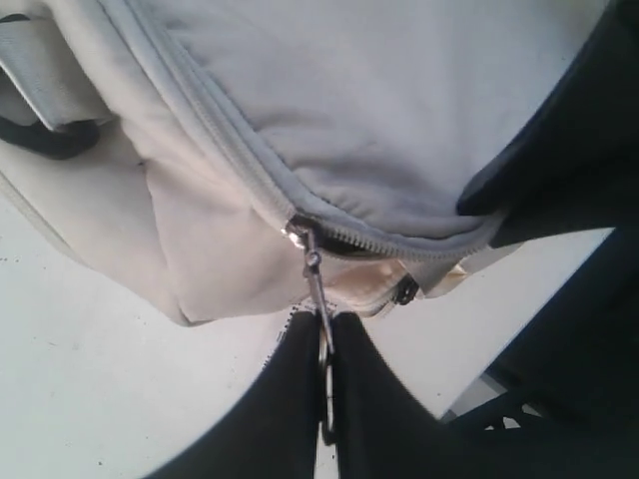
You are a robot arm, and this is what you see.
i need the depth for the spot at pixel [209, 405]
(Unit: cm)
roughly 35.9 centimetres
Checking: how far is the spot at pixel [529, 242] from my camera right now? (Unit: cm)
roughly 35.3 centimetres
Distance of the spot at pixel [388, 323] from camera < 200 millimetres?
no
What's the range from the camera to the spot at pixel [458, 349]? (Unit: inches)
roughly 14.5 inches
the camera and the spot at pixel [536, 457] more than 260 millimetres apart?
yes
